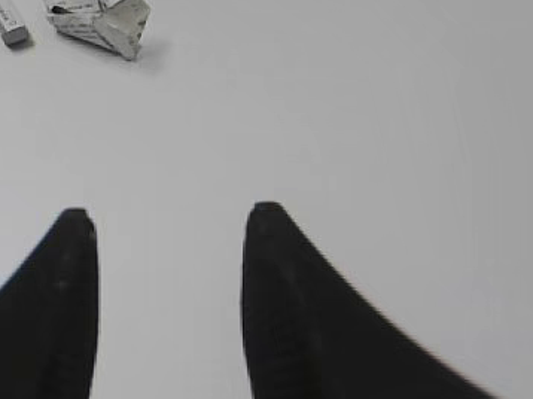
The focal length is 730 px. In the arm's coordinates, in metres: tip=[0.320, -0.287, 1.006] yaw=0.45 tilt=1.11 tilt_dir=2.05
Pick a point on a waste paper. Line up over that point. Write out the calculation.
Waste paper: at (100, 23)
Where the gripper would land: below the image
Error right in the image ≈ -0.050 m
Error up in the image ≈ 0.264 m
Image right, in the arm's axes = (cos(yaw), sin(yaw)) = (cos(0.45), sin(0.45)) = (0.900, 0.435)
Image up, in the arm's axes = (-sin(yaw), cos(yaw)) = (-0.435, 0.900)
Move = error right × image right + error up × image up = -0.050 × (0.900, 0.435) + 0.264 × (-0.435, 0.900) = (-0.160, 0.216) m
New position = tip + move = (0.320, -0.287) + (-0.160, 0.216) = (0.160, -0.071) m
Length of the move = √((-0.160)² + 0.216²) = 0.269 m
Lined up before moving (within 0.02 m)? 0.269 ≥ 0.02, so no
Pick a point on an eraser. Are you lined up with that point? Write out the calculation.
Eraser: at (2, 12)
Where the gripper would land: below the image
Error right in the image ≈ -0.114 m
Error up in the image ≈ 0.285 m
Image right, in the arm's axes = (cos(yaw), sin(yaw)) = (cos(0.45), sin(0.45)) = (0.900, 0.435)
Image up, in the arm's axes = (-sin(yaw), cos(yaw)) = (-0.435, 0.900)
Move = error right × image right + error up × image up = -0.114 × (0.900, 0.435) + 0.285 × (-0.435, 0.900) = (-0.227, 0.207) m
New position = tip + move = (0.320, -0.287) + (-0.227, 0.207) = (0.093, -0.080) m
Length of the move = √((-0.227)² + 0.207²) = 0.307 m
Lined up (within 0.02 m)? 0.307 ≥ 0.02, so no
